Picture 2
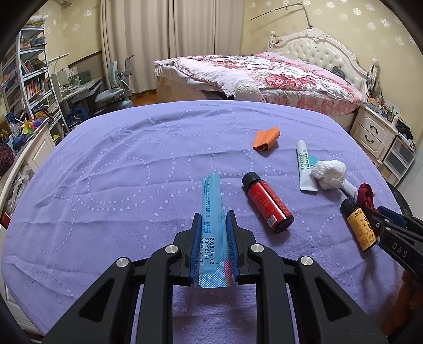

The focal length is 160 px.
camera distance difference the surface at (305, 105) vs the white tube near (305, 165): 50.8 cm.
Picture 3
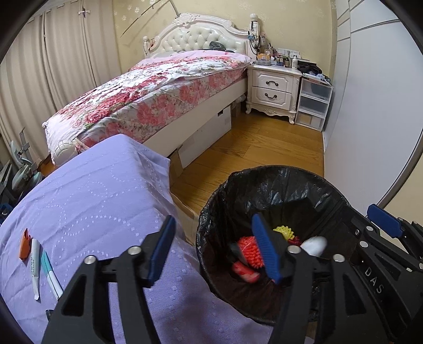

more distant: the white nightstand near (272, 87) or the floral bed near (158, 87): The white nightstand.
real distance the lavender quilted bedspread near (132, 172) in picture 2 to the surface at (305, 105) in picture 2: 87.0 cm.
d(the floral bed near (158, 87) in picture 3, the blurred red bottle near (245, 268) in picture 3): 78.4 cm.
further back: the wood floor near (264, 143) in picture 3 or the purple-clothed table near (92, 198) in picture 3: The wood floor.
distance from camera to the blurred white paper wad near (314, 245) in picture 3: 24.1 cm.
